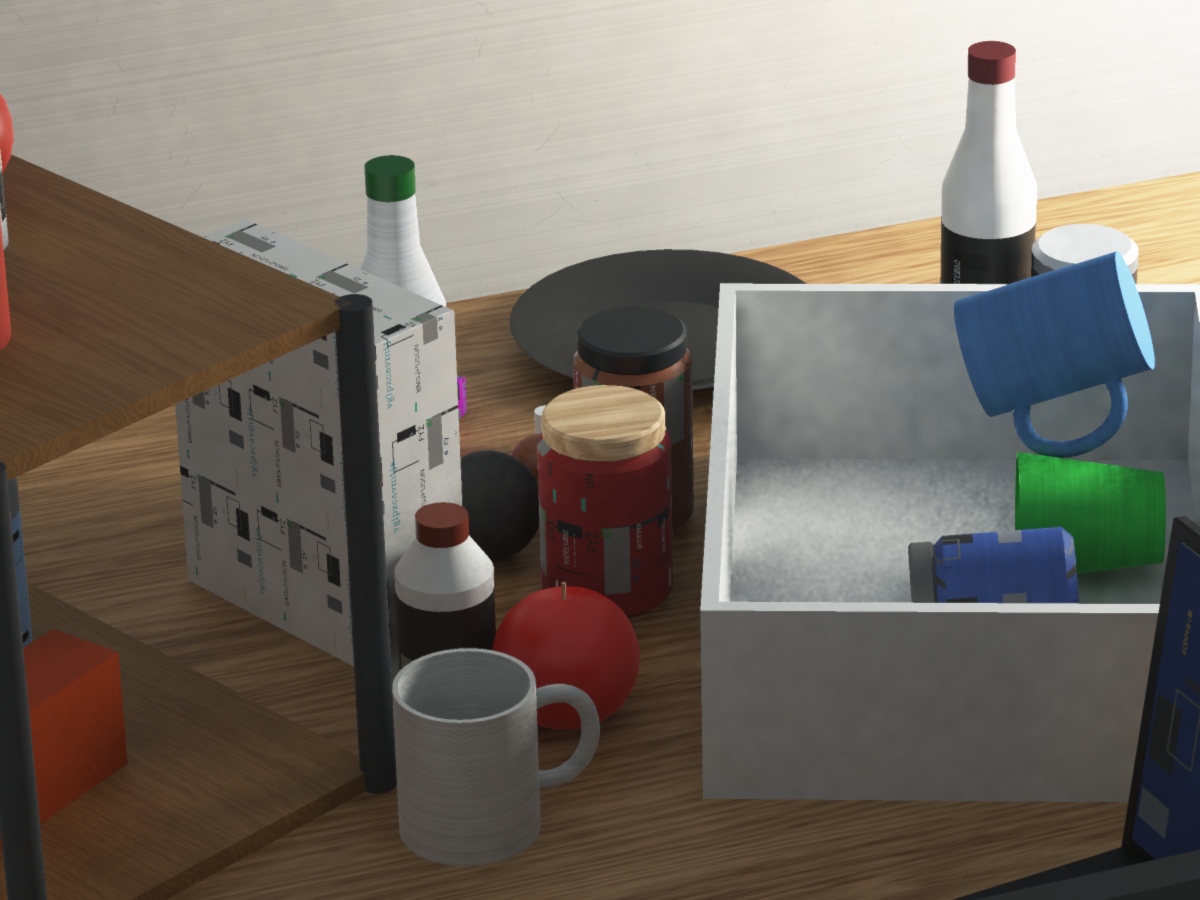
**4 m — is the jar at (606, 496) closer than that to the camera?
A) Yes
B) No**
A

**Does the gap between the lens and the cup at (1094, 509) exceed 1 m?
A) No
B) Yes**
B

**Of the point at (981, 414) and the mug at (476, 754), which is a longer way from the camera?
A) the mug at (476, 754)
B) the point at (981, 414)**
B

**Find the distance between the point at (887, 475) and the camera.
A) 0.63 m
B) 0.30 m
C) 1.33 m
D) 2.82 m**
D

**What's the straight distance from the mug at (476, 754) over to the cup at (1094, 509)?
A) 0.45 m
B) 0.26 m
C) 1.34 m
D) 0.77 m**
A

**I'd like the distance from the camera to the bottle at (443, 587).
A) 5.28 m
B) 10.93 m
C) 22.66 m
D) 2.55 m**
D

